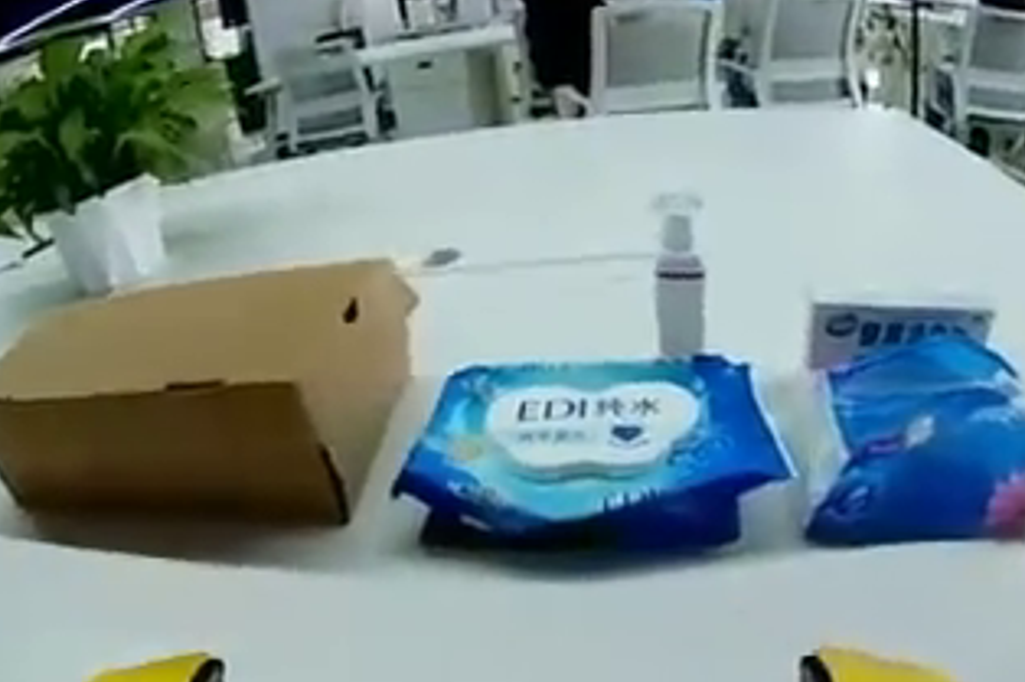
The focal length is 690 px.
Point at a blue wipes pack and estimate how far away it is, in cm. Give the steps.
Pixel: (631, 455)
Opposite edges: (405, 465), (780, 449)
Apparent span = sqrt((780 - 405)^2 + (465 - 449)^2) = 375 px
Actual span ≈ 18.3 cm
Distance = focal length * actual span / apparent span = 690 * 18.3 / 375 = 33.7 cm
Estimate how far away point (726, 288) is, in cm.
53.3
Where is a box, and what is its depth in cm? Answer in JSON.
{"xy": [233, 399], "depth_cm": 32.8}
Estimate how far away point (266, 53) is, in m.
5.088
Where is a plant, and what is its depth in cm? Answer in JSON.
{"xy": [109, 115], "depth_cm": 69.0}
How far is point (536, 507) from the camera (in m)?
0.308
